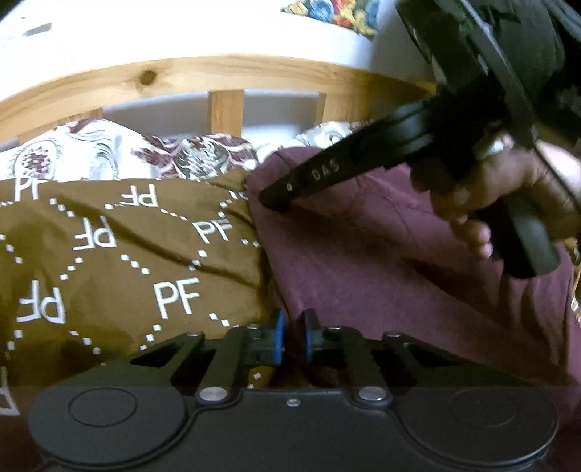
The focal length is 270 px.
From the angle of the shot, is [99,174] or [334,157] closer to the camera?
[334,157]

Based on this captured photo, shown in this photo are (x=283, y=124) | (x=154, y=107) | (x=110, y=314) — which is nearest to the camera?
(x=110, y=314)

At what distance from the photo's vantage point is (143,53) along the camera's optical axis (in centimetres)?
24.8

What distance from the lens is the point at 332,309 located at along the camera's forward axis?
0.171m

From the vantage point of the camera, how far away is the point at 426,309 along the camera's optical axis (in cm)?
18.5

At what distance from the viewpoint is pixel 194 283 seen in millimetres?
180

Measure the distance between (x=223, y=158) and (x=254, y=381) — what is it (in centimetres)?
25.4

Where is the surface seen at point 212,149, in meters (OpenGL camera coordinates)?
(-0.100, 0.125, -0.308)

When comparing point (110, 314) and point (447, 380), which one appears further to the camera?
point (110, 314)

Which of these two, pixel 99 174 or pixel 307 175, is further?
pixel 99 174

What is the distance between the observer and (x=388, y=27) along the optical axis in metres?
0.416

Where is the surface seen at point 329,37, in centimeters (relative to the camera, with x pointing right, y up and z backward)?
(6.5, 38.6, -37.8)

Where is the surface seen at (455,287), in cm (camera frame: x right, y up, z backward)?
(14.9, -3.4, -21.7)

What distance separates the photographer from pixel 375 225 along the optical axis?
0.241 metres

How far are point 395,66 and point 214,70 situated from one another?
1.454 ft

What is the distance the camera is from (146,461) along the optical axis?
0.112 feet

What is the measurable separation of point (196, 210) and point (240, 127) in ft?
0.593

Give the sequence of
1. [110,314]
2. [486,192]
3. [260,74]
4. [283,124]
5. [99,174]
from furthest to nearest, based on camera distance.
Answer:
[283,124] > [260,74] > [99,174] > [110,314] > [486,192]

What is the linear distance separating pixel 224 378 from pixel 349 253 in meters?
0.158

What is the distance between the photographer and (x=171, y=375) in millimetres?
64

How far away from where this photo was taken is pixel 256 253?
20.8 cm

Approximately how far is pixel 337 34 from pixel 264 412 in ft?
1.815

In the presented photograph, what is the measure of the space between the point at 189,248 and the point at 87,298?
83 millimetres
